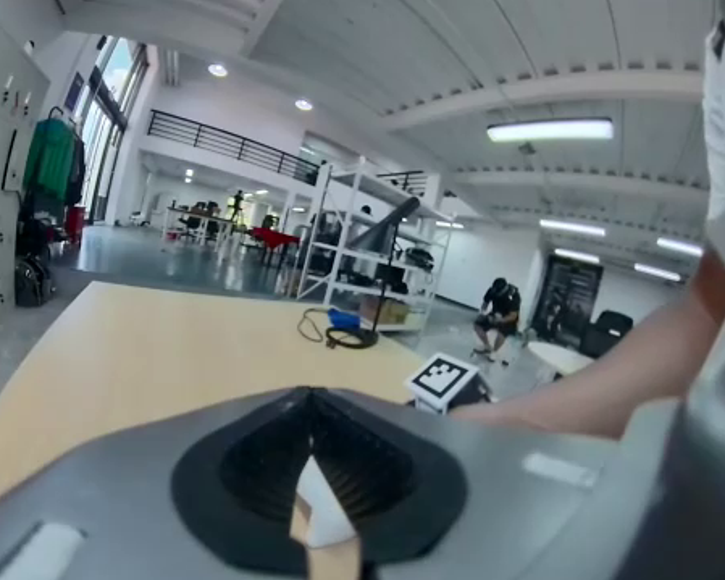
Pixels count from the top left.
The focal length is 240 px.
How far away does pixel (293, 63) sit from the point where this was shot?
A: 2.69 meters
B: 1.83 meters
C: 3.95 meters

B

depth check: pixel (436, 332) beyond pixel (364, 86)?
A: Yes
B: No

A

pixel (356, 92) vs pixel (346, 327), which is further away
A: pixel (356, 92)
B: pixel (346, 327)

A

